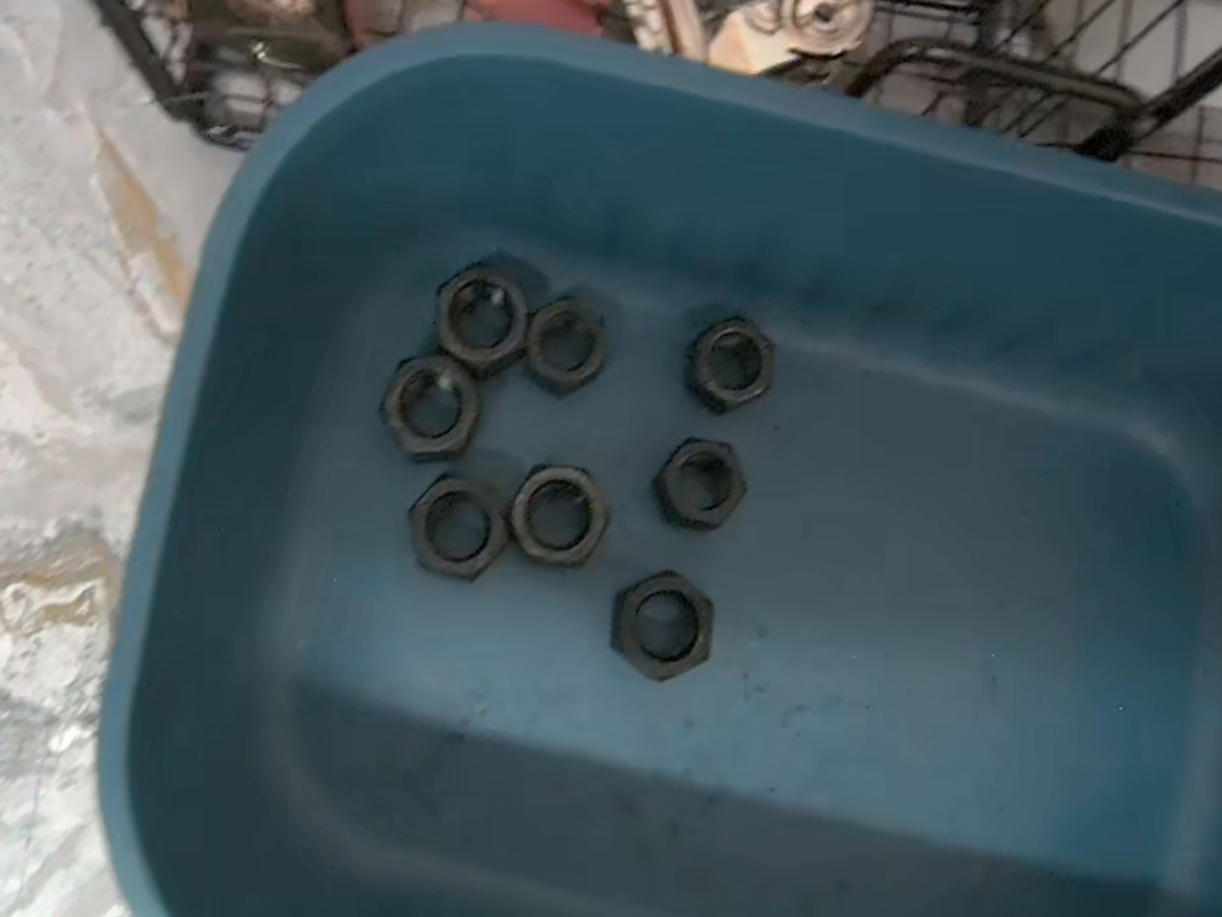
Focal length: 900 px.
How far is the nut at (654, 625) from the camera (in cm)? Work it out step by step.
Real span ≈ 2.3 cm
Edge pixels: (613, 625), (712, 625)
Apparent span = 712 − 613 = 99 px
Depth = focal length × real span / apparent span = 900 × 2.3 / 99 = 20.9 cm
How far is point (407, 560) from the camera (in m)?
0.21
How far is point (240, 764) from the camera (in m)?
0.19
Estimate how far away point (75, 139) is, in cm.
21.9
